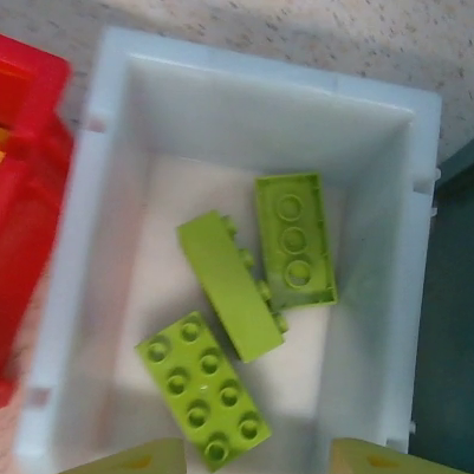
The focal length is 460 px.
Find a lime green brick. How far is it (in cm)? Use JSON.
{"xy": [215, 413], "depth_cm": 19.7}
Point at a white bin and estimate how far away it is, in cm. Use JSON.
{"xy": [186, 121], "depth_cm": 18.9}
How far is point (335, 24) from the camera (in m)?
0.251
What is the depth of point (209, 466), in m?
0.195
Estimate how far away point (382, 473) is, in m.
0.073
